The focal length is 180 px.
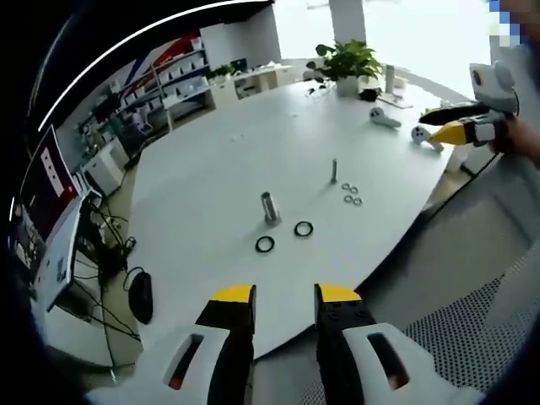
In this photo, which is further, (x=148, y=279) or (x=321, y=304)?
(x=148, y=279)

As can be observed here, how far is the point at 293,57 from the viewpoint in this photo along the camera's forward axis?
2.836 meters

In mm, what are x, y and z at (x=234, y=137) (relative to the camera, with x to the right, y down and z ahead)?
(-173, -247, 601)

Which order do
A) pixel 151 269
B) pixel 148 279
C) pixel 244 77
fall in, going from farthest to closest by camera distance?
pixel 244 77
pixel 151 269
pixel 148 279

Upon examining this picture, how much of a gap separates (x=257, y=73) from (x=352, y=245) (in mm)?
3452

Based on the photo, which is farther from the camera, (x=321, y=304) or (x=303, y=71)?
(x=303, y=71)

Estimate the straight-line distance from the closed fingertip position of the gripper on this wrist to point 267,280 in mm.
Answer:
151

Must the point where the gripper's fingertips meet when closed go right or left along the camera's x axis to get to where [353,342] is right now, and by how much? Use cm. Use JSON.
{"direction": "right", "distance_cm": 2.9}

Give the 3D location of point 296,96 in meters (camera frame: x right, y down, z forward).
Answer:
(0.079, -0.621, 0.879)

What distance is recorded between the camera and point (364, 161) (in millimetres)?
412

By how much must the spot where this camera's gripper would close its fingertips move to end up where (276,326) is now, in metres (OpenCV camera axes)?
(-0.006, 0.120, 0.085)

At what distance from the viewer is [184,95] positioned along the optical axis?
223.8 centimetres

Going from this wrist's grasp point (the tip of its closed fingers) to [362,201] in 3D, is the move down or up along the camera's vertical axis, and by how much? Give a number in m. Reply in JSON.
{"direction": "up", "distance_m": 0.060}

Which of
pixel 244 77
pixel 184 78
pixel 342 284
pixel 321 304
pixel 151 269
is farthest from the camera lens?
pixel 184 78

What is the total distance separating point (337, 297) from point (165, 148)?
0.921 metres

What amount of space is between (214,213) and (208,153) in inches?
11.63

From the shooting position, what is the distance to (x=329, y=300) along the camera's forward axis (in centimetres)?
8.0

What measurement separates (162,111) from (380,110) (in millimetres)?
5402

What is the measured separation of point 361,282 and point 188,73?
5619mm

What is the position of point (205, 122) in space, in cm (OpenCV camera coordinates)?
(-41.3, -44.4, 81.8)

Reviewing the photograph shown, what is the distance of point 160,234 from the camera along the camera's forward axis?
0.351 metres

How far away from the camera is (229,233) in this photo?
0.328 m

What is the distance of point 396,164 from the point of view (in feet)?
1.277

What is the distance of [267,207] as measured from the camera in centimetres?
29.1

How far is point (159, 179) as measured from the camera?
20.40 inches

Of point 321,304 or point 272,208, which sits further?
point 272,208

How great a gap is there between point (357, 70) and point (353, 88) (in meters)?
0.139
